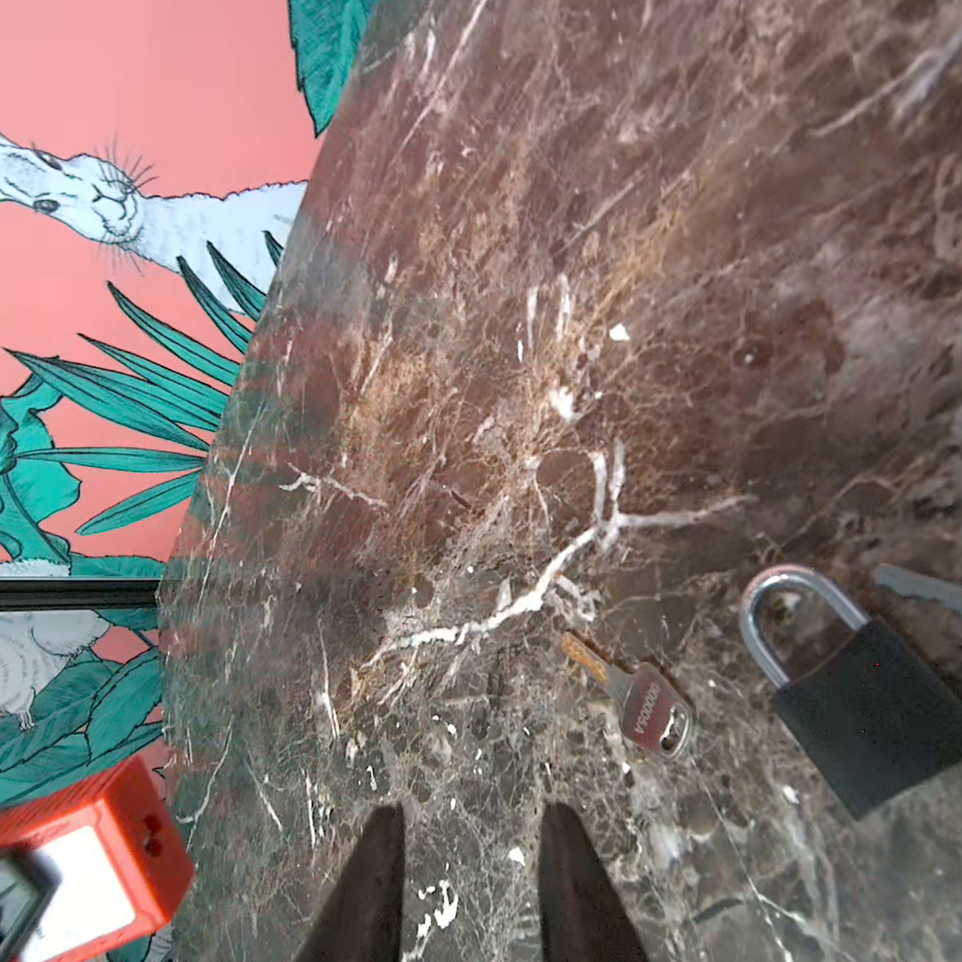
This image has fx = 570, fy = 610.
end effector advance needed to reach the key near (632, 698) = 71 mm
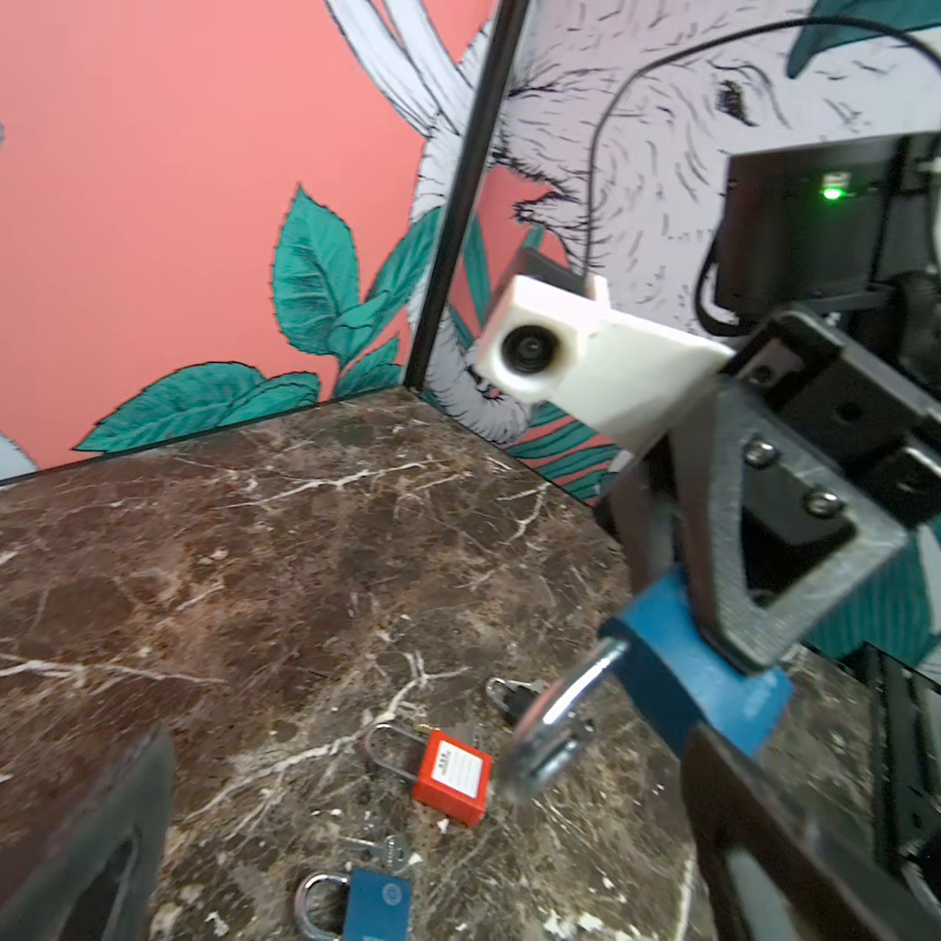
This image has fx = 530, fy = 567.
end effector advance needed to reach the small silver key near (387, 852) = 124 mm
